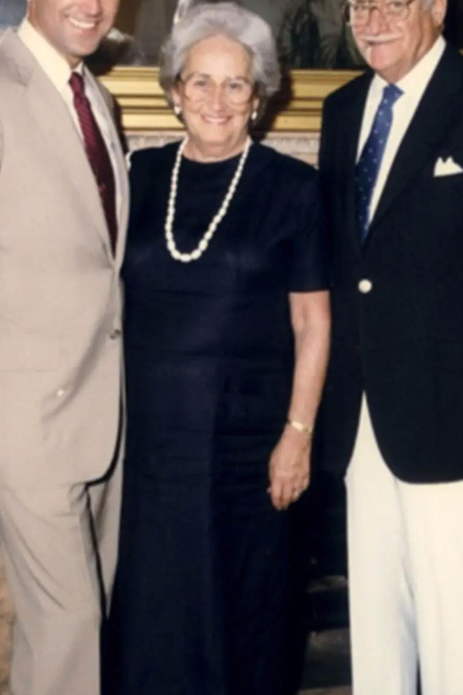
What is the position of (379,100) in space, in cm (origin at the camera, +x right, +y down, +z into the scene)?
(28, -46, 286)

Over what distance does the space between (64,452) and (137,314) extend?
1.07 feet

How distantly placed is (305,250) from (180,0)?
1046mm

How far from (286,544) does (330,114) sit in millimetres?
843

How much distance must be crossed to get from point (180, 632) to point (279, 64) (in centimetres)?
127

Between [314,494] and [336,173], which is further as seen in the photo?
[314,494]

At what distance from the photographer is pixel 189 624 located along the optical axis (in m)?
2.81

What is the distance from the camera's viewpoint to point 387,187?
9.01ft

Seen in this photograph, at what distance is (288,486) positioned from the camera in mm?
2782

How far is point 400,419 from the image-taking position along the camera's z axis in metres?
2.77

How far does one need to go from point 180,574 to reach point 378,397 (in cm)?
49

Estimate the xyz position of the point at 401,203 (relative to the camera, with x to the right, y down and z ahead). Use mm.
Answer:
(307, -259, 2737)

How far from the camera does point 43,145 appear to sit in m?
2.51

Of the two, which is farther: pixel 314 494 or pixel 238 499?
pixel 314 494

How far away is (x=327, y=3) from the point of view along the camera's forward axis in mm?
3694

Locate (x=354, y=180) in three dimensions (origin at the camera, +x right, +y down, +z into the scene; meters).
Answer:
(0.23, -0.31, 2.85)

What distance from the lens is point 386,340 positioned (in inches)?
109

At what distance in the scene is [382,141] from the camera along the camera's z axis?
2.81 meters

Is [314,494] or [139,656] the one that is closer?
[139,656]

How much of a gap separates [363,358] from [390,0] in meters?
0.65

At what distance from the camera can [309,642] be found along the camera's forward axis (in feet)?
13.0
